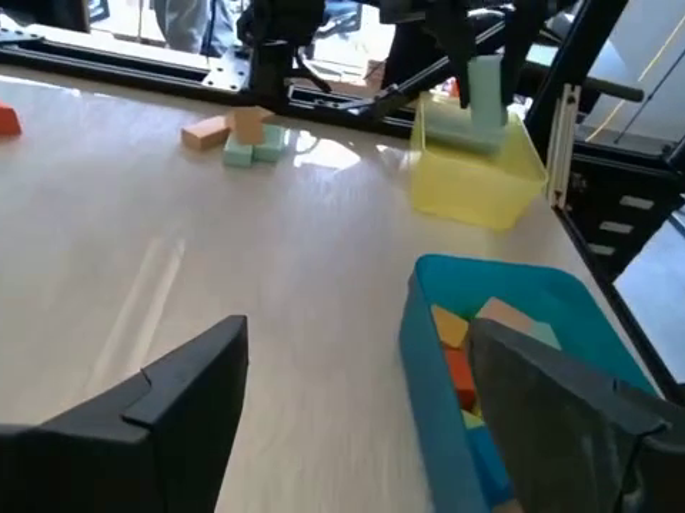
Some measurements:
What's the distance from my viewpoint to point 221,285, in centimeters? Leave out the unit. 36.3
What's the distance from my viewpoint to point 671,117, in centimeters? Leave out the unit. 322.1
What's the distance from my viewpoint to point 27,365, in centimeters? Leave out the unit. 27.2
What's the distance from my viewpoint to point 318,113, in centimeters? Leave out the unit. 62.7
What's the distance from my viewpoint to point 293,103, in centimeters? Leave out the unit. 62.4
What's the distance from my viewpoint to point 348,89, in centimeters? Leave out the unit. 70.1
